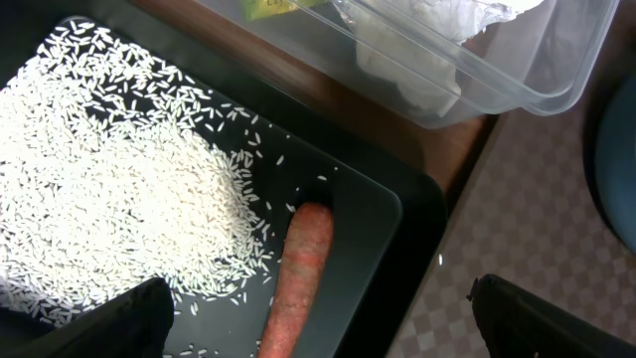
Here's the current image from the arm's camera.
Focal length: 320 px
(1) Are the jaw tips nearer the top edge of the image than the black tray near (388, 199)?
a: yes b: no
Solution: b: no
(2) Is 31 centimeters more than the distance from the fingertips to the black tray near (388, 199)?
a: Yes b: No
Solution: a: Yes
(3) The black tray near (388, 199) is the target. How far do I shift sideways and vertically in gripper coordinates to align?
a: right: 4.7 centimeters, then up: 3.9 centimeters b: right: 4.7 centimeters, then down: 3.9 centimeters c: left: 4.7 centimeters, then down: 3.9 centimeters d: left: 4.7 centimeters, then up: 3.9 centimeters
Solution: b: right: 4.7 centimeters, then down: 3.9 centimeters
